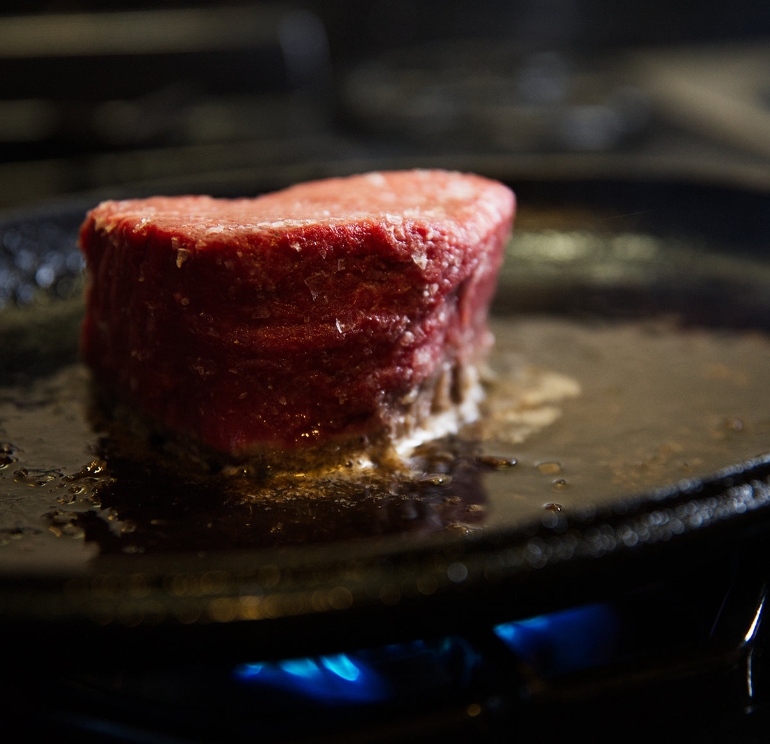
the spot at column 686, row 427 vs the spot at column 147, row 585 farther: the spot at column 686, row 427
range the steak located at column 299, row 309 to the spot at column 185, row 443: 1.6 in
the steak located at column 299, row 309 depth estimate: 9.3 in
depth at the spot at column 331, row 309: 9.4 in
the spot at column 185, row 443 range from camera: 10.0 in
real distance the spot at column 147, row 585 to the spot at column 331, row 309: 3.0 in
